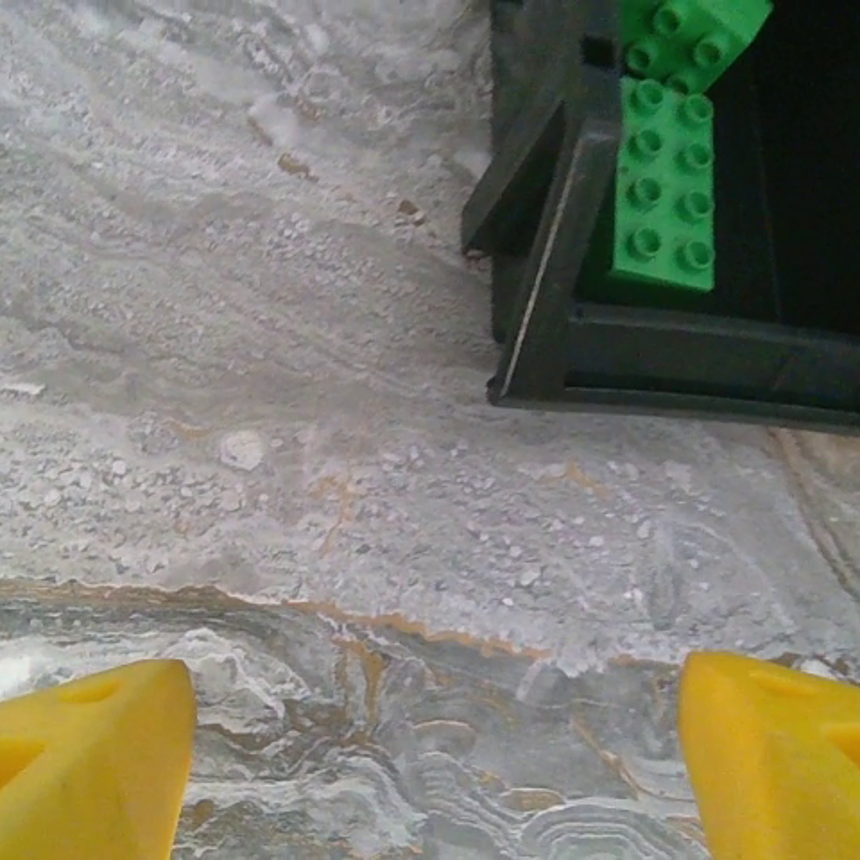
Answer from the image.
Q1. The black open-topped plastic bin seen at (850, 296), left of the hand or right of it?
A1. Right

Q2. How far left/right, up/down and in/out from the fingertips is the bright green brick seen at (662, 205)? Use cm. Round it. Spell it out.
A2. Right: seven centimetres, up: four centimetres and forward: fourteen centimetres

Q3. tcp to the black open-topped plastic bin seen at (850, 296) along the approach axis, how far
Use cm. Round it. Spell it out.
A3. Thirteen centimetres

